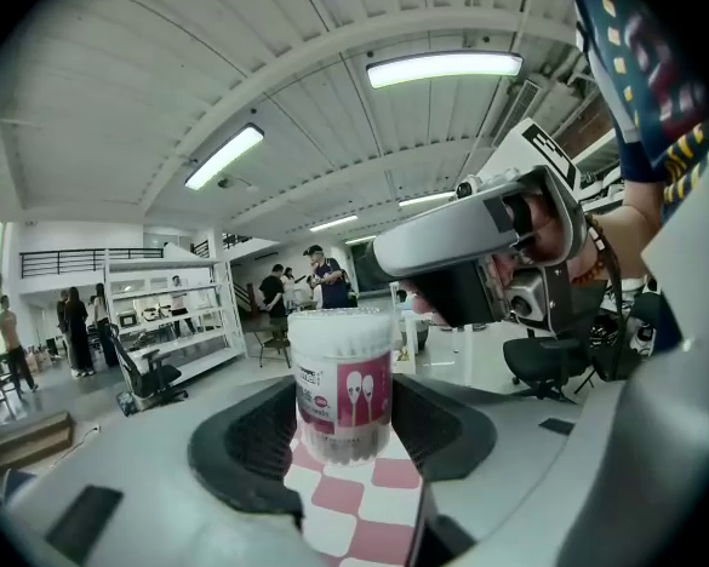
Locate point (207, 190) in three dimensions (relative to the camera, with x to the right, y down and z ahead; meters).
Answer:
(-2.291, -1.498, 2.223)

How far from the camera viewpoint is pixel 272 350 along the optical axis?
10.529ft

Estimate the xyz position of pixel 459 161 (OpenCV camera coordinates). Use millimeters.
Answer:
(1965, -2258, 2801)

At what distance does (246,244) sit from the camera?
5.400 metres

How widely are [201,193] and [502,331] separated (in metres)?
5.203

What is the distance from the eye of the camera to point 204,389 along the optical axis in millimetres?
1805

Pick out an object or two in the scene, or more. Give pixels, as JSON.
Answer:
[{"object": "container", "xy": [346, 389]}]

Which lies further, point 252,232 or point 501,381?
point 252,232

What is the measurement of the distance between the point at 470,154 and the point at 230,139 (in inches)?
137.80

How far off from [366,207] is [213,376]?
4885 millimetres

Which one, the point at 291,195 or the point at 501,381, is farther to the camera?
the point at 291,195

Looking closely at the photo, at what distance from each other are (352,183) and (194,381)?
4.329 meters

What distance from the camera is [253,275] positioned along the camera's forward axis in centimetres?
571.6

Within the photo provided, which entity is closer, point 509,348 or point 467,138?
point 509,348

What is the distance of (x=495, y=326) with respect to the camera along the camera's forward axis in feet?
8.566

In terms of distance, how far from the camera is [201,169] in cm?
137.0

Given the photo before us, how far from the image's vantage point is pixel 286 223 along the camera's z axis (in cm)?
453.2

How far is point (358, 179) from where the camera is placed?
3.142m
